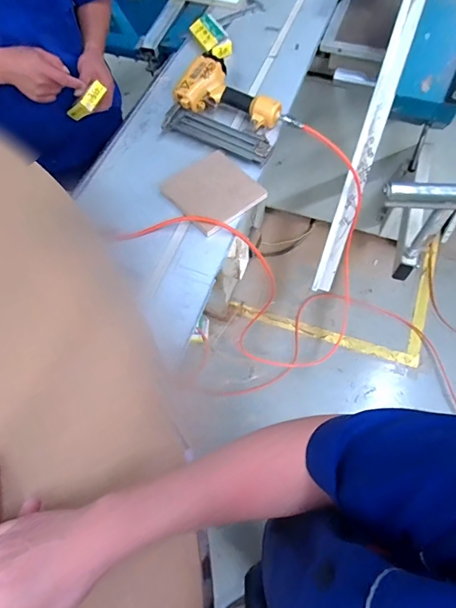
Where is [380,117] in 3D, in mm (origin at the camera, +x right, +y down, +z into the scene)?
(393, -482, 1000)

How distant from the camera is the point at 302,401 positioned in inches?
58.50

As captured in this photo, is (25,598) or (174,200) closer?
(25,598)

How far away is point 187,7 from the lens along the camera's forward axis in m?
1.246

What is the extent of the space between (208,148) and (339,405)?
1034mm

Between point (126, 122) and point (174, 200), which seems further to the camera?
point (126, 122)

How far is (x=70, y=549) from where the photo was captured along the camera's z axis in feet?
1.060

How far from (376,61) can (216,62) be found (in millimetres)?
452

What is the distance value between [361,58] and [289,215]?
857 millimetres

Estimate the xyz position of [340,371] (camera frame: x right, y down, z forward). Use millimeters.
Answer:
(428, 258, 1484)

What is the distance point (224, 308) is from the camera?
1.593 meters

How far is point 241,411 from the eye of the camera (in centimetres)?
148.1

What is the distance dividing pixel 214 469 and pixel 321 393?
1.188m

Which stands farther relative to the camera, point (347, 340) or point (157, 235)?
point (347, 340)

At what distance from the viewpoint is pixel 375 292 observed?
1676 mm

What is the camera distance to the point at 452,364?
1518 mm

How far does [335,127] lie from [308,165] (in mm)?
256

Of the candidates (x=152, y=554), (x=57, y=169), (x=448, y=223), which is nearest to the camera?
(x=152, y=554)

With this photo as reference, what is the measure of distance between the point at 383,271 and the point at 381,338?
30.4 cm

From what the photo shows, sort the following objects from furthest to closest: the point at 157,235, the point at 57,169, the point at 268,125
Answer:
the point at 57,169 → the point at 268,125 → the point at 157,235

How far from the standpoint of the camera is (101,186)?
2.868ft

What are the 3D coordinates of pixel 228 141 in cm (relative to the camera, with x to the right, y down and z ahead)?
(0.2, -36.8, 88.0)

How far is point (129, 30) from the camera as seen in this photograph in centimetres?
125.8
